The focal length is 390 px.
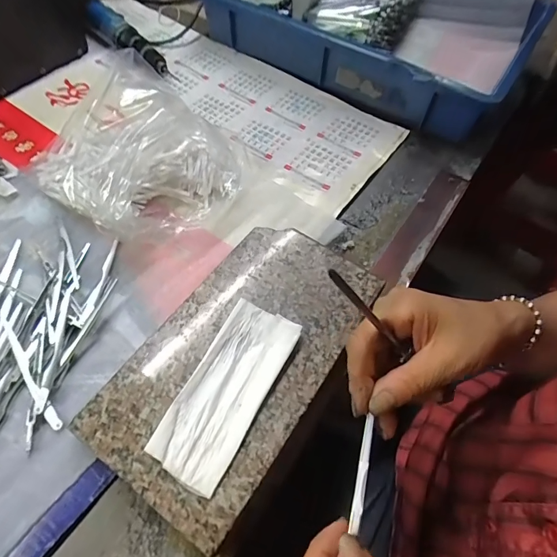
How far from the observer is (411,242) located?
1.355 feet

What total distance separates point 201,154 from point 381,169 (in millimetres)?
207

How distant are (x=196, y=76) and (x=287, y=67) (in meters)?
0.13

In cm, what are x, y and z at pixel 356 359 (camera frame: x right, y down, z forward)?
(4.7, 4.9, 24.0)

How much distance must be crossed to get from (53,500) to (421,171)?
1.560ft

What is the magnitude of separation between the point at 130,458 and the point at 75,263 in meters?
0.20

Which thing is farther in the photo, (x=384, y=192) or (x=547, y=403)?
(x=384, y=192)

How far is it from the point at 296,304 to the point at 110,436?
0.17 metres

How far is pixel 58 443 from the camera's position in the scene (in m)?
0.30

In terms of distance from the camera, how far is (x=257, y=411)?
28.8 cm

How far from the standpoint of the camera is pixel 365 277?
0.35 m

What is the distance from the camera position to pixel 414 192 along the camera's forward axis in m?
0.46

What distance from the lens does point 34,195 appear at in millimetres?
423

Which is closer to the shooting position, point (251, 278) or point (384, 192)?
point (251, 278)

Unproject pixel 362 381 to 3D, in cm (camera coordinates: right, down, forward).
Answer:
(5.0, 6.2, 23.7)

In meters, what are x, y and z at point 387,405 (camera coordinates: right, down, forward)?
(0.065, 0.076, 0.235)

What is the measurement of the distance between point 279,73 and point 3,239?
41.2cm

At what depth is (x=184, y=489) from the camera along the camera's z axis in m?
0.26

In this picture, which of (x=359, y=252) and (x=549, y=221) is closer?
(x=359, y=252)

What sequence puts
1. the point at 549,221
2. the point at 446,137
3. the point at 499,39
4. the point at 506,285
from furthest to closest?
the point at 549,221
the point at 506,285
the point at 499,39
the point at 446,137

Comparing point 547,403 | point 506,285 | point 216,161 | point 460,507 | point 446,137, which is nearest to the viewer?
point 547,403

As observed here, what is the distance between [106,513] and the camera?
0.28 m

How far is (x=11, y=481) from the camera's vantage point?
0.28 meters
